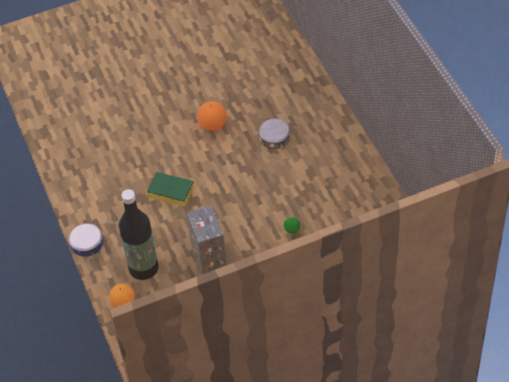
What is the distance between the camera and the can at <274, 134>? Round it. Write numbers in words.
Three hundred thirty-seven centimetres.
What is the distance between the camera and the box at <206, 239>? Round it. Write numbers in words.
Three hundred one centimetres.
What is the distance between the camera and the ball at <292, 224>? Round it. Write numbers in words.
Three hundred eighteen centimetres.
